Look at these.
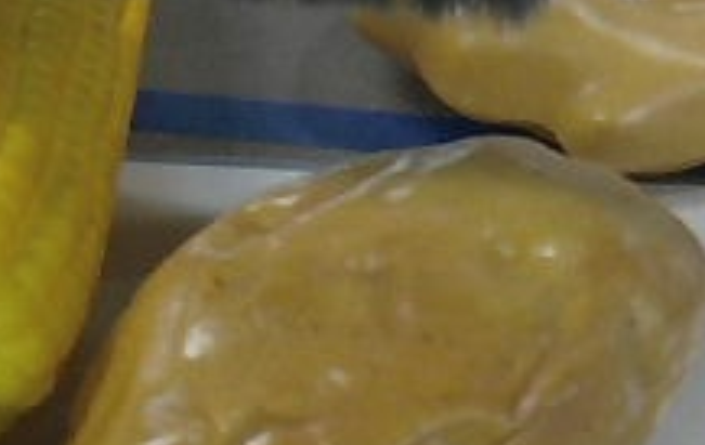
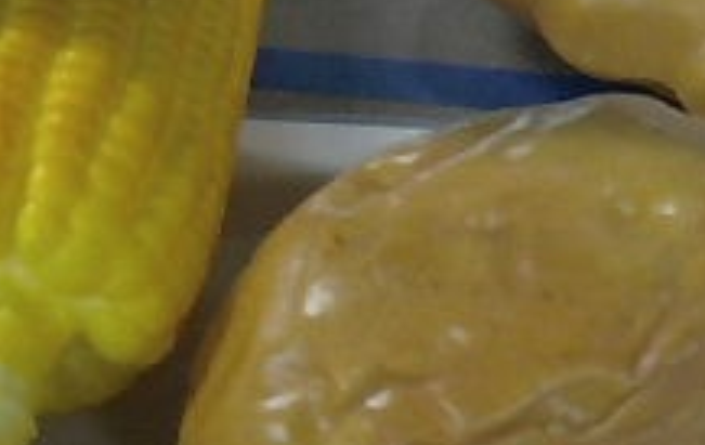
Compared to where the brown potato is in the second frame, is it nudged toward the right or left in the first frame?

left

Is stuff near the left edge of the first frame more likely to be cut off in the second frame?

no

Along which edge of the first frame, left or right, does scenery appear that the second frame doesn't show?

right

